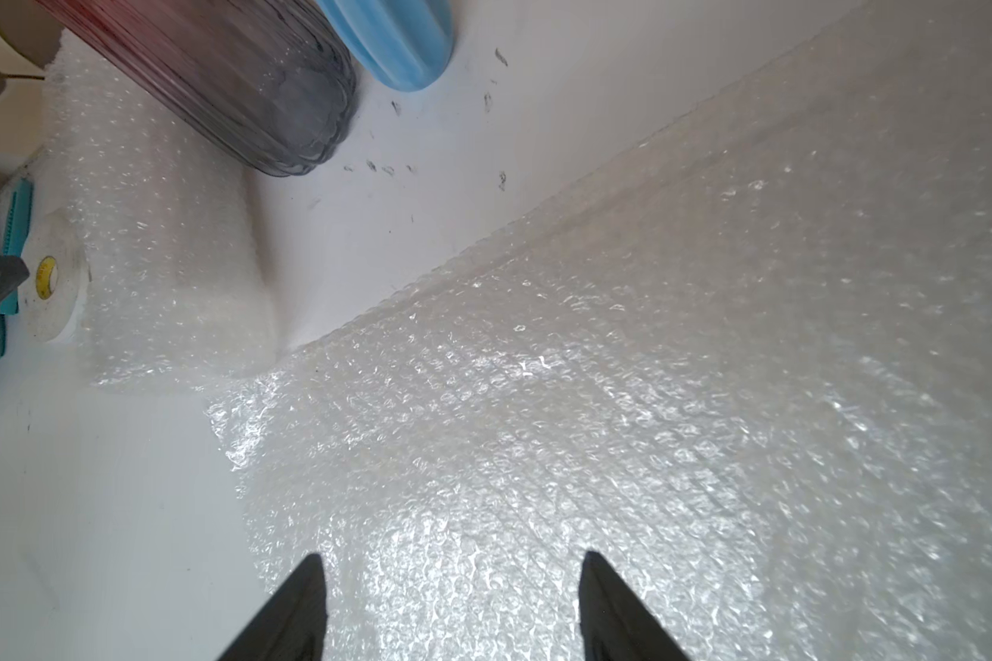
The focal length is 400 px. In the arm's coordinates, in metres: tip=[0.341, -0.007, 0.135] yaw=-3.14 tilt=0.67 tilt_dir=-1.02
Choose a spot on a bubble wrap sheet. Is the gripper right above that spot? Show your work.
Bubble wrap sheet: pixel (176, 316)
Where the gripper would land: (535, 479)
Error right in the picture: about -0.195 m
Error up in the picture: about 0.081 m
Picture right, in the arm's axes = (cos(yaw), sin(yaw)) = (cos(-3.14), sin(-3.14)) = (-1.000, -0.002)
Picture up, in the arm's axes = (-sin(yaw), cos(yaw)) = (0.002, -1.000)
Move = error right * picture right + error up * picture up = -0.195 * (-1.000, -0.002) + 0.081 * (0.002, -1.000) = (0.195, -0.081) m
Goal = tip + move = (0.341, -0.007) + (0.195, -0.081) = (0.536, -0.088) m
Distance to move = sqrt(0.195^2 + (-0.081)^2) = 0.211 m
Lined up (within 0.02 m)? 0.211 >= 0.02, so no
